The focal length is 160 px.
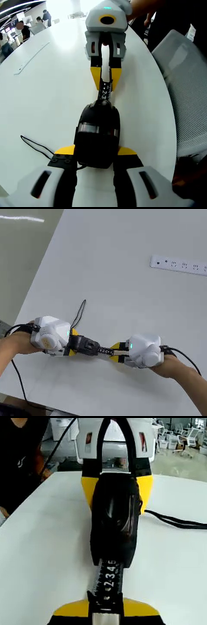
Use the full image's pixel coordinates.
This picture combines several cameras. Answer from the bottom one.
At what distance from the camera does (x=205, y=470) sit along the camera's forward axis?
10.130ft

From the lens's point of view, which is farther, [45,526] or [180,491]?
[180,491]

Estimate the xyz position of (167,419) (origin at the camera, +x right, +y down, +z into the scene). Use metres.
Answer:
(2.198, -3.553, 4.519)

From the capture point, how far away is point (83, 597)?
0.151 m

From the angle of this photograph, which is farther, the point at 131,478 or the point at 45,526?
the point at 45,526

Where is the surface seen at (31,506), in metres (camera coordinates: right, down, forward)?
(-0.139, -0.029, 0.292)

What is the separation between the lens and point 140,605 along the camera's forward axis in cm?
9.3

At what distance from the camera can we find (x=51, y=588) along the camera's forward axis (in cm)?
15.8

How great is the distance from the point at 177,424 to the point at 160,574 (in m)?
6.028

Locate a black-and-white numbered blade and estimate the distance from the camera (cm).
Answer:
(109, 577), 13.2 cm

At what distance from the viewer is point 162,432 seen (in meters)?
4.117

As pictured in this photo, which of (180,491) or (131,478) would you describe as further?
(180,491)

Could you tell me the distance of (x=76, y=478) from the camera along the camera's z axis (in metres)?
0.398

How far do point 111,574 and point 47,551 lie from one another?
0.104 meters

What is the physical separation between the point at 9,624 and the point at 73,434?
3.545 feet

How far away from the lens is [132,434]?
6.92 inches

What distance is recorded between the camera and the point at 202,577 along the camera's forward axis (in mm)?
163

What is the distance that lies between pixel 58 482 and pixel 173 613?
1.185 ft
